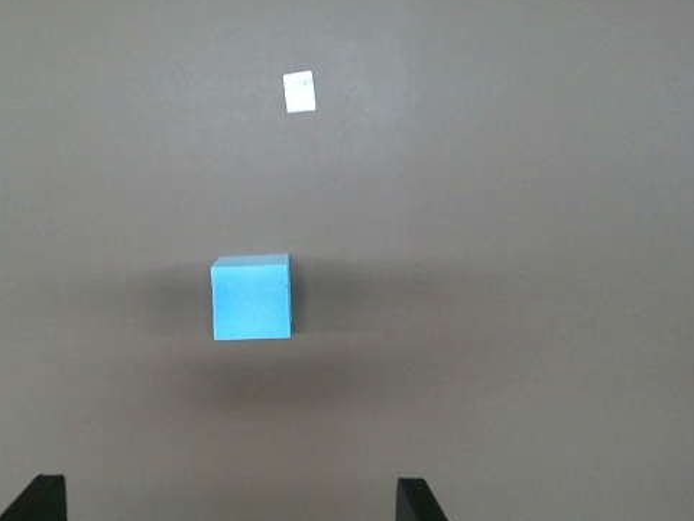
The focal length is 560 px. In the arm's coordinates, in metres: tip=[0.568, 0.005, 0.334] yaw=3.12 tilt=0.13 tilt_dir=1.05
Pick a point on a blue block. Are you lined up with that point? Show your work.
Blue block: pixel (250, 284)
Spot straight below the gripper: (277, 286)
Offset right in the image ≈ -0.020 m
Offset up in the image ≈ 0.002 m
Image right, in the arm's axes = (cos(yaw), sin(yaw)) = (cos(3.12), sin(3.12)) = (-1.000, 0.022)
Image up, in the arm's axes = (-sin(yaw), cos(yaw)) = (-0.022, -1.000)
Move = offset right * image right + offset up * image up = -0.020 * (-1.000, 0.022) + 0.002 * (-0.022, -1.000) = (0.020, -0.002) m
Target = tip + move = (0.568, 0.005) + (0.020, -0.002) = (0.588, 0.003) m
Distance to move = sqrt(0.020^2 + (-0.002)^2) = 0.02010 m
Lined up (within 0.02 m)? 0.02010 >= 0.02, so no
